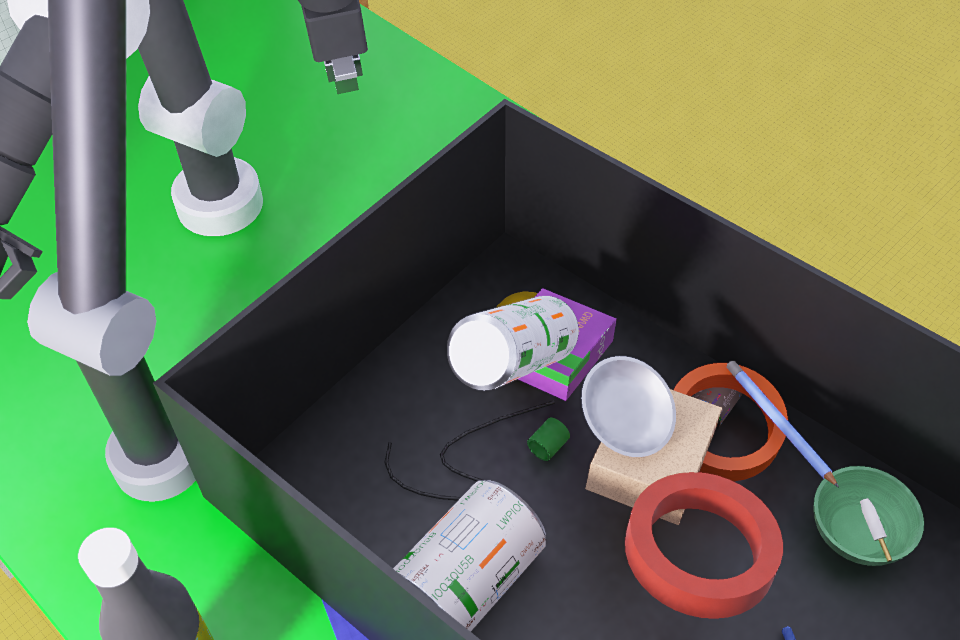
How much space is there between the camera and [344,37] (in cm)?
92.3

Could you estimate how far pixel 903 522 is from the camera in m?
0.879

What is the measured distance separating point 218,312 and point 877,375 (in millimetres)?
596

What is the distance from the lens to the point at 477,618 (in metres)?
0.807

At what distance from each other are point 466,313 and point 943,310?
1.343 metres

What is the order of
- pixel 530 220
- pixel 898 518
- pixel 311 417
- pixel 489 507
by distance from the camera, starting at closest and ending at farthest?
pixel 489 507, pixel 898 518, pixel 311 417, pixel 530 220

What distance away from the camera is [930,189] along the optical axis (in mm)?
2242

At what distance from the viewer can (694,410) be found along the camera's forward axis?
0.865 m

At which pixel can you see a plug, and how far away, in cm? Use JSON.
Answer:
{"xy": [875, 526], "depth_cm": 84.3}

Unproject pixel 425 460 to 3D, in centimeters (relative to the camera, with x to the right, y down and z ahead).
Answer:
(-4.7, 12.1, 93.8)

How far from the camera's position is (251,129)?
1.204m

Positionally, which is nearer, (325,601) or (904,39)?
(325,601)

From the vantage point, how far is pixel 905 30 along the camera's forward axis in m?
2.562

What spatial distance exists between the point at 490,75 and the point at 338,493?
172.2 centimetres

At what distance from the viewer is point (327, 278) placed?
2.912 ft

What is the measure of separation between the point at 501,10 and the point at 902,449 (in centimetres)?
195.1

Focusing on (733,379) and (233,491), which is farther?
(733,379)

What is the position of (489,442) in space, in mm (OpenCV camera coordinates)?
(8, 106, 948)
